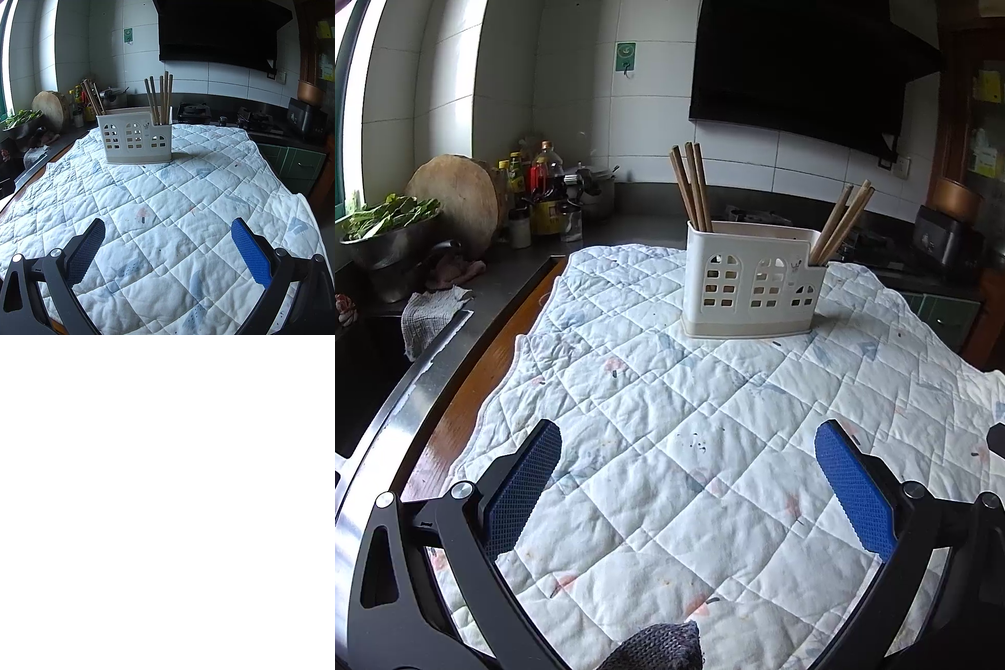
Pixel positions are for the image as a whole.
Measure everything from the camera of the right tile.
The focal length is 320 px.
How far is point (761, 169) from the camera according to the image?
108.8 cm

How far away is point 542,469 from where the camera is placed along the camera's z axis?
0.095m

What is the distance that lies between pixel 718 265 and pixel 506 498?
0.336 metres

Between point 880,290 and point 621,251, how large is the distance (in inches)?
23.70

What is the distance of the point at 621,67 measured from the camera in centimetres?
86.0

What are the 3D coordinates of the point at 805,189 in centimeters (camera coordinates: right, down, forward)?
(55.3, -60.1, 112.3)

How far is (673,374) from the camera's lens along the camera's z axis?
13.99 inches

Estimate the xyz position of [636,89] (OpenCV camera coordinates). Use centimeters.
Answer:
(-14.1, -90.8, 91.7)

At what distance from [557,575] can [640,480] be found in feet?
0.347

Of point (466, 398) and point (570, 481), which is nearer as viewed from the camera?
point (570, 481)

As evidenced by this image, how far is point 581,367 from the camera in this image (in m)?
0.359

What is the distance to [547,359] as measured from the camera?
0.363m

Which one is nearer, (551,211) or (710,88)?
(551,211)

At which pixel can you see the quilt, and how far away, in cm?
[665,413], 30.5 cm

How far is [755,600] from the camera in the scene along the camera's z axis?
6.00 inches

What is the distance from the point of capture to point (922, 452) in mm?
247

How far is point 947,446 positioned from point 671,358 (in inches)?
14.13

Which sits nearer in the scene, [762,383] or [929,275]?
[762,383]
